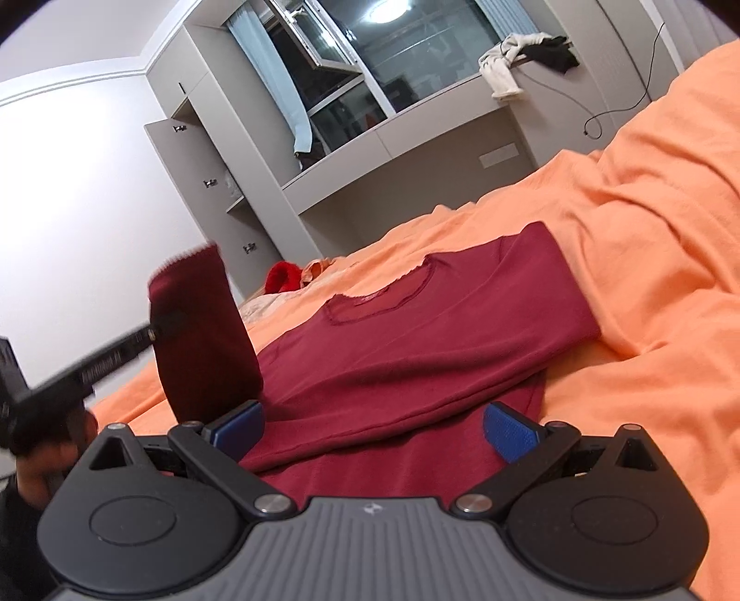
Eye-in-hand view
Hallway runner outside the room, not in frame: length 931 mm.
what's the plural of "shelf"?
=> Shelves
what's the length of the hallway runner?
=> 931 mm
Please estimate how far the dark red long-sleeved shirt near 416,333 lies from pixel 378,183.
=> 219.1 cm
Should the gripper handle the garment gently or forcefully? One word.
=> Gently
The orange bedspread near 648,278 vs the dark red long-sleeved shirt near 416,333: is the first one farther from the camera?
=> No
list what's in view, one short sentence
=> A dark red garment on an orange bedspread, gripper jaws with blue pads, a hand holding a black device, cabinets, a window with blue curtains, and some clothes and a cable on the ledge.
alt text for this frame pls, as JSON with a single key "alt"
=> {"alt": "Wrist-camera view of a gripper over a dark red garment on an orange bedspread, with a window and cabinets behind"}
